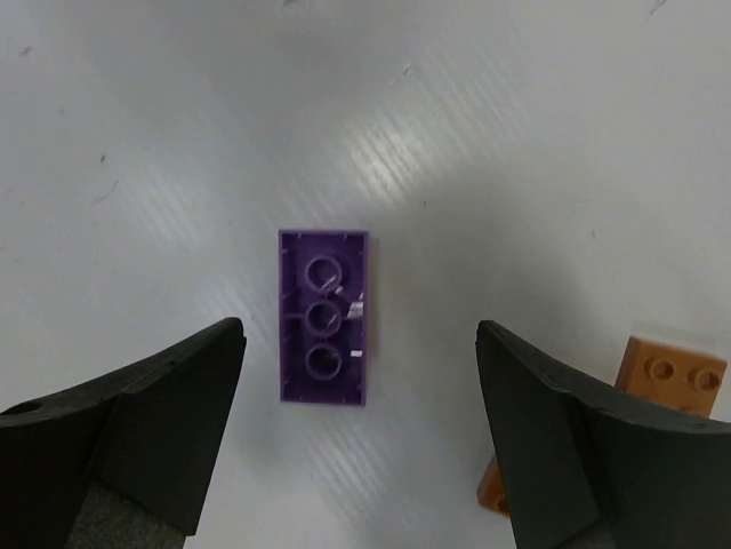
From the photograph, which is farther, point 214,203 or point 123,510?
point 214,203

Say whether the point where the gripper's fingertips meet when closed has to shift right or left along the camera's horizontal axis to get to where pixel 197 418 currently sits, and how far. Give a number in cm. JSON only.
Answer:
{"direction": "left", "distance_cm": 3.9}

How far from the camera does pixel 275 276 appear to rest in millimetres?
180

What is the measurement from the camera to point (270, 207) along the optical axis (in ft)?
0.581

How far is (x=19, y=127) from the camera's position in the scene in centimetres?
18.2

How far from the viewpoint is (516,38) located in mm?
161

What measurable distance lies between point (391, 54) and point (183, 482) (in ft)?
0.499

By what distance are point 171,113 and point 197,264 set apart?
0.060 meters

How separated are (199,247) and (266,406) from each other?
0.072 metres

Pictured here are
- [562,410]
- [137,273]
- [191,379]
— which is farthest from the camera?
[137,273]

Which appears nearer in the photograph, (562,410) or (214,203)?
(562,410)

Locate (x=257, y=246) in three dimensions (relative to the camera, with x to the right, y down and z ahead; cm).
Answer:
(-4.7, -1.0, 17.9)

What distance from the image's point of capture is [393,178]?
0.561 feet

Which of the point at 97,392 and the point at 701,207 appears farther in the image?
the point at 701,207

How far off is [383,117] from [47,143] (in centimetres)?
13.9

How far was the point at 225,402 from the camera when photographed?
0.131 metres

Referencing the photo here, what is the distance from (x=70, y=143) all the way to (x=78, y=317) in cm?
7.3

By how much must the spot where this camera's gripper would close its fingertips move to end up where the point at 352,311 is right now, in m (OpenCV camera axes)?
(-0.002, -0.005, 0.009)

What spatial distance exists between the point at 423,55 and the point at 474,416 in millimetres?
141

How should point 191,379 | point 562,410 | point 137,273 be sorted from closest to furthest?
point 562,410 < point 191,379 < point 137,273

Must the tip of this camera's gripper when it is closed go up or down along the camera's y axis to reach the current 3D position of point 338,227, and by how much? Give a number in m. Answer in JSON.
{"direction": "up", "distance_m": 0.036}

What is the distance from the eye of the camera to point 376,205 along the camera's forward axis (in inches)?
6.81

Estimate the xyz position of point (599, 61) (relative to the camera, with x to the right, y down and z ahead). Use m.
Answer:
(0.080, -0.075, 0.159)

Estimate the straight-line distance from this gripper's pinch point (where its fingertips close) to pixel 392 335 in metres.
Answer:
0.033

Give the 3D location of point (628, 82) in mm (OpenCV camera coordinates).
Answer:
(91, -67, 159)

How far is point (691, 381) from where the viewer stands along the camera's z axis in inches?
6.29

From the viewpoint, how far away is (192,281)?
0.604ft
